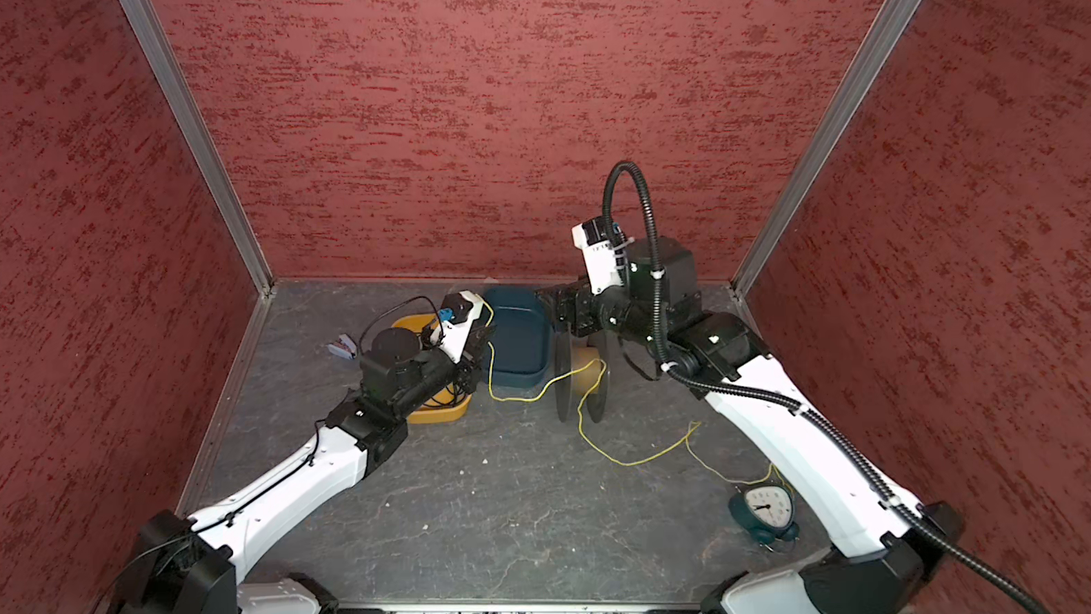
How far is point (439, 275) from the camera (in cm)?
128.1
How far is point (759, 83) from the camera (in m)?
0.889
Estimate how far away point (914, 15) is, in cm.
77.5
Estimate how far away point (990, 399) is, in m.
0.659
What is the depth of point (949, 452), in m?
0.718
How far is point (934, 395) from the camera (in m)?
0.740
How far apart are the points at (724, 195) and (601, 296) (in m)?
0.635
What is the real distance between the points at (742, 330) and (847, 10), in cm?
67.5
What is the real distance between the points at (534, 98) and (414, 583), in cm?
86.0
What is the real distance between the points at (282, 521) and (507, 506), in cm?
48.6
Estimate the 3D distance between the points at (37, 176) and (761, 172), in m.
1.217
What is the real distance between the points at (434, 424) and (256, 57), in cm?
73.2
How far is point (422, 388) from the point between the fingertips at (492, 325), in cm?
16.1
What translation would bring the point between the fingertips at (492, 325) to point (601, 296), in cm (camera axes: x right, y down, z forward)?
13.3, -3.5, -13.2
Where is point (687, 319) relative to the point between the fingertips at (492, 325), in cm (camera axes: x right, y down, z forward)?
20.6, -0.5, -21.8
